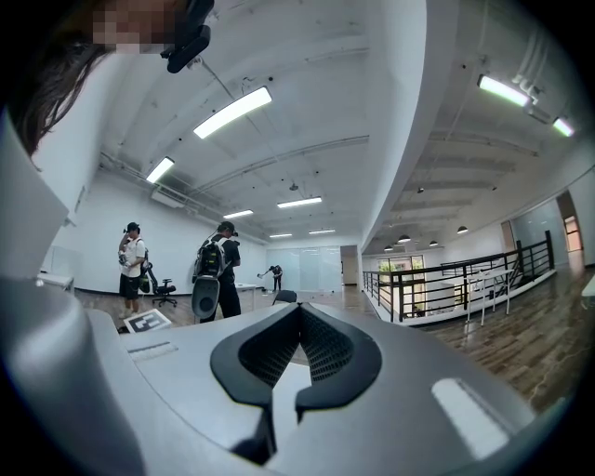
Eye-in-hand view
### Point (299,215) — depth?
~6.268 metres

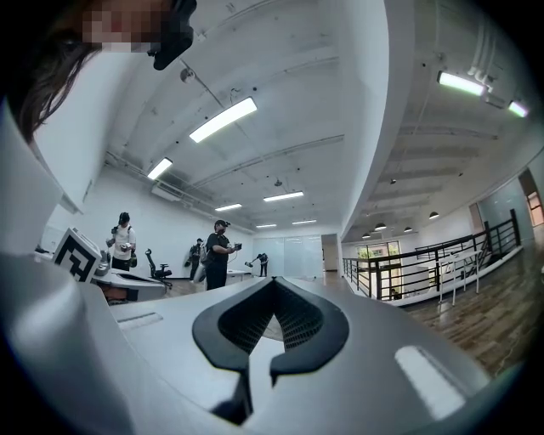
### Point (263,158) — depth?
~2.999 metres

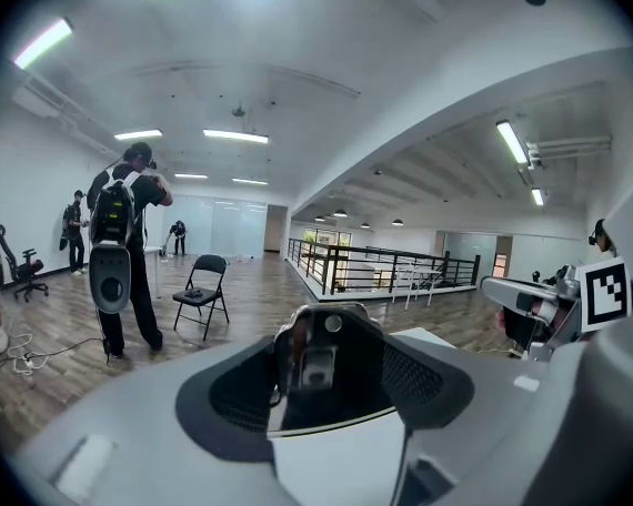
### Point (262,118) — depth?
~2.942 metres

